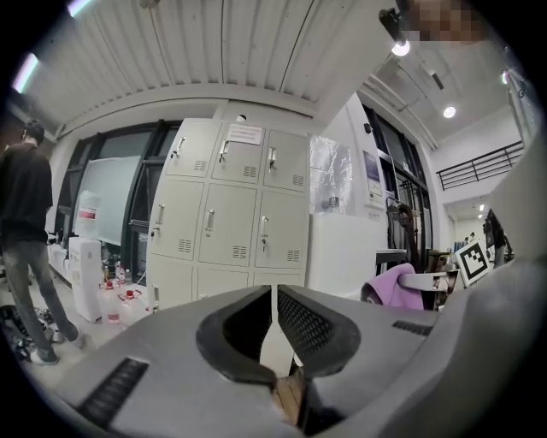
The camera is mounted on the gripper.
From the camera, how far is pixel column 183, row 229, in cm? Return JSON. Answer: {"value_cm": 60.6}
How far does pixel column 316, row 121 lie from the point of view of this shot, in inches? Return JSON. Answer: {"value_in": 57.5}
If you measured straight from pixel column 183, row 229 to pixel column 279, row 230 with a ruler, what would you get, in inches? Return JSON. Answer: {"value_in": 20.8}
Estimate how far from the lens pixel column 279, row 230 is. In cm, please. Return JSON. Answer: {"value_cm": 70.8}
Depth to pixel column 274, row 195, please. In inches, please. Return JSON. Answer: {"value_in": 28.7}
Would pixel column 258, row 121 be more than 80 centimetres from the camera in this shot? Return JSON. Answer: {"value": true}
